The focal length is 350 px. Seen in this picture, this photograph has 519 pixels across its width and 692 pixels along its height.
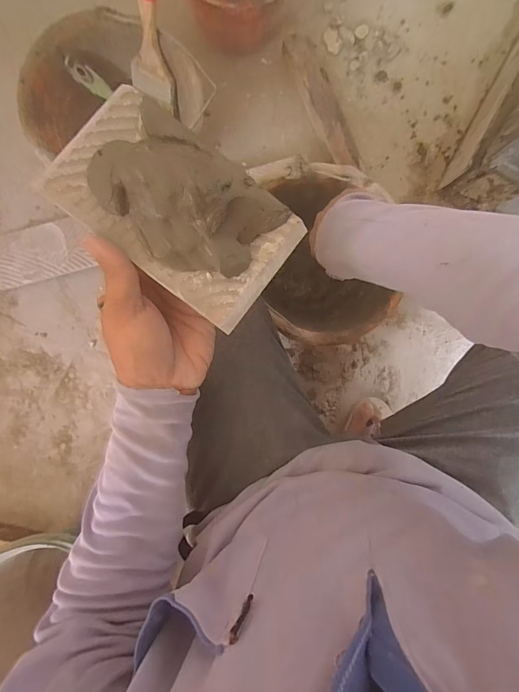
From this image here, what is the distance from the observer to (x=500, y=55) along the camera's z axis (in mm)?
671

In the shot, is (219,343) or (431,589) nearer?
(431,589)

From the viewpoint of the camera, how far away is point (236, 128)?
0.665 meters

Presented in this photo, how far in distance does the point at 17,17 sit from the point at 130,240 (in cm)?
79.9

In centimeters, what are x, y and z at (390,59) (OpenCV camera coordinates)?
(25.0, -54.5, 66.6)

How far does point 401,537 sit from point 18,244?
75.8 centimetres

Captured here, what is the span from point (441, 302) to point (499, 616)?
7.77 inches

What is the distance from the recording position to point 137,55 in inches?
20.60

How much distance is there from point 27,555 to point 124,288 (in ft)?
1.868

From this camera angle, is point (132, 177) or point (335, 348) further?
point (335, 348)

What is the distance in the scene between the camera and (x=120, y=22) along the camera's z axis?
0.503 metres

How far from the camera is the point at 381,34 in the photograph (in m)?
0.656

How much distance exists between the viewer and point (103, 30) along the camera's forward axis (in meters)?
0.513

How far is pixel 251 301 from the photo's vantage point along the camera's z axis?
0.803 feet

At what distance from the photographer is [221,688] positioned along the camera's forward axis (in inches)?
6.55

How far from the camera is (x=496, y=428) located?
0.403 metres

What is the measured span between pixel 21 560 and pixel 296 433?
0.503 m

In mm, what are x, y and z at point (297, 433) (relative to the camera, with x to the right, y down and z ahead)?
(43, 100, 398)

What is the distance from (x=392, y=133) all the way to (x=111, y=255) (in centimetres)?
66.9

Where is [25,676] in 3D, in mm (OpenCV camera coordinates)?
(-145, 204, 217)

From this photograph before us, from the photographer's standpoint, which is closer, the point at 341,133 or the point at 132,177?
the point at 132,177

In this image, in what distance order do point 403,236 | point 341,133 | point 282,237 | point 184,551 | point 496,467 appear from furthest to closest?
point 341,133 → point 496,467 → point 184,551 → point 403,236 → point 282,237

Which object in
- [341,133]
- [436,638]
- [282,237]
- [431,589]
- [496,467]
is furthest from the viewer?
[341,133]
